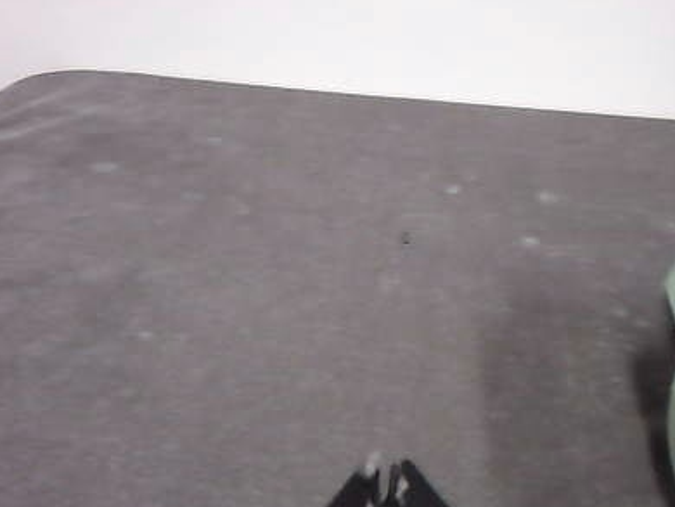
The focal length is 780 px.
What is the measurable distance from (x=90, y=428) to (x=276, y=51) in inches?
17.97

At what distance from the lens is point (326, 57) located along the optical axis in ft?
2.280

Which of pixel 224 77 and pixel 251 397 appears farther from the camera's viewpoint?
pixel 224 77

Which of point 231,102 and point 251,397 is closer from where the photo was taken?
point 251,397

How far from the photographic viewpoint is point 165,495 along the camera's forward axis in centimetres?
28.4

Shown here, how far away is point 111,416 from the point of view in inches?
12.66

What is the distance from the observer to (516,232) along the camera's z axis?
0.479m

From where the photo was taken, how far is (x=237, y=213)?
48.8cm

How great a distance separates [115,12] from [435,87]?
28.1 centimetres

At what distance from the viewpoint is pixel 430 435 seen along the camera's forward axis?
0.314 m

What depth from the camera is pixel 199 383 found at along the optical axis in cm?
34.1

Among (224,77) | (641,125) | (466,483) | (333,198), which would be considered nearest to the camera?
(466,483)

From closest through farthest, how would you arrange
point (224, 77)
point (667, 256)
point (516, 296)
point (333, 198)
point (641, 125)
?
point (516, 296)
point (667, 256)
point (333, 198)
point (641, 125)
point (224, 77)

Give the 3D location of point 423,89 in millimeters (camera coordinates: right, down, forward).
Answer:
(76, -145, 700)

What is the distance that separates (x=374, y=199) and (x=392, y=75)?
221mm

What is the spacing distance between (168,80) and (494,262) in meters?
0.400

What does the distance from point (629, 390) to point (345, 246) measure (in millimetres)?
182

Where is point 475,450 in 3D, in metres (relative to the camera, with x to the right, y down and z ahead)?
(0.055, 0.079, 0.307)

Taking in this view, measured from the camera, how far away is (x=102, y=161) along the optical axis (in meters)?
0.553

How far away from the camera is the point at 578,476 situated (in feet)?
0.966

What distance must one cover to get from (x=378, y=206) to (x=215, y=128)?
176mm

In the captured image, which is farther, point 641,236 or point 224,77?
point 224,77

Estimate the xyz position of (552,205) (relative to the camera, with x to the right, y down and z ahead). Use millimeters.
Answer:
(143, -32, 517)
